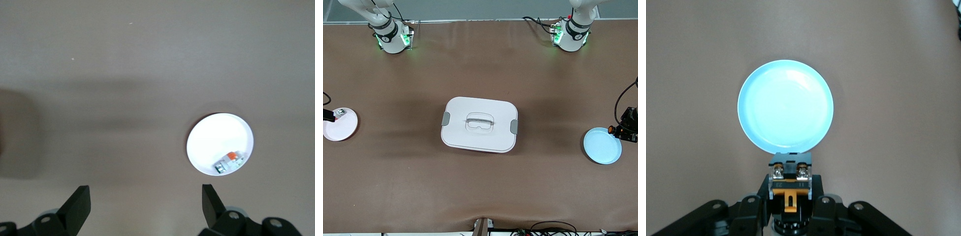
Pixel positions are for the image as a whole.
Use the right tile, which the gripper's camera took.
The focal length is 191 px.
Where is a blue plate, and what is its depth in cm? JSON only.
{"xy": [784, 105], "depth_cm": 38.6}
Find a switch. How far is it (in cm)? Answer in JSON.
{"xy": [789, 178], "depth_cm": 12.6}
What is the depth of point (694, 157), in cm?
39.1
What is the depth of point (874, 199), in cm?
41.9
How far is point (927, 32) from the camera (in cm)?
38.8
